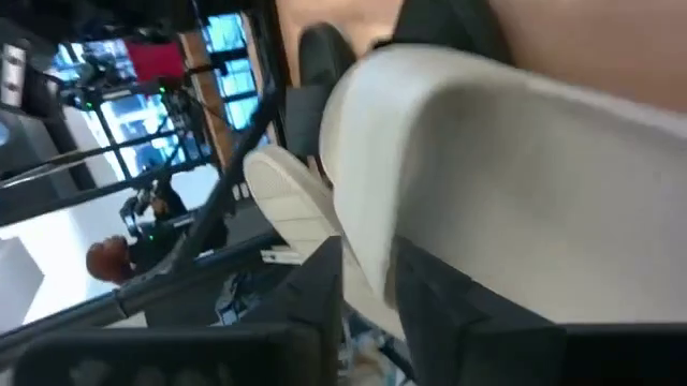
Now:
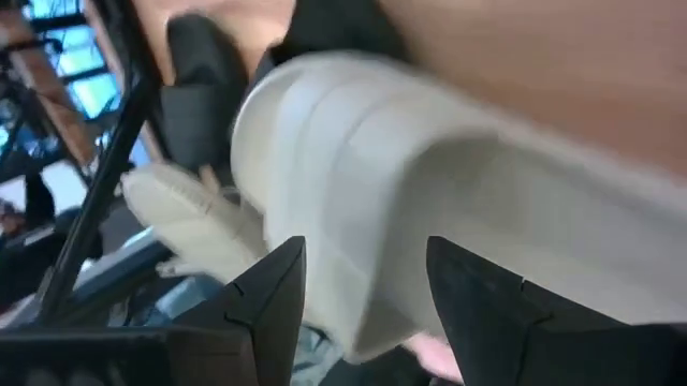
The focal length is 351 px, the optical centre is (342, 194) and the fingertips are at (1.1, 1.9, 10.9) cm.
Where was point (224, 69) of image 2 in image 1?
[339, 70]
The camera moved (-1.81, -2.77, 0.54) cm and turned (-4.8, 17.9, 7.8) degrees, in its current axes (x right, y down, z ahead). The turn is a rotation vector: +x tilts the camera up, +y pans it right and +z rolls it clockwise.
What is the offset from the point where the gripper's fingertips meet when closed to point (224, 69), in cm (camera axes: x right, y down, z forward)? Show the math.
Match in image 1: (339, 70)
Lens distortion: small
Without the rotation = (339, 70) rotated by (4.8, -17.9, -7.8) degrees = (202, 36)
Parallax in y = 36 - 69 = -33 px
Pixels from centre = 36 - 194 = -158 px
Depth = (focal length * move down - pixels from centre * move ahead) / parallax = (351 * (-2.77) - (-158) * 0.54) / (-33) = (-972.27 - (-85.32)) / (-33) = -886.95 / (-33) = 26.9 cm
Right of the camera = (x - centre x) * depth / focal length = (224 - 342) * 26.9 / 351 = -9.0 cm
Down from the camera = (y - centre y) * depth / focal length = (69 - 194) * 26.9 / 351 = -9.6 cm
From the fingertips = (right, down, depth) - fingertips = (-9.0, -9.6, 26.9) - (1.1, 1.9, 10.9) = (-10.1, -11.5, 16.0) cm
Between the fingers? no
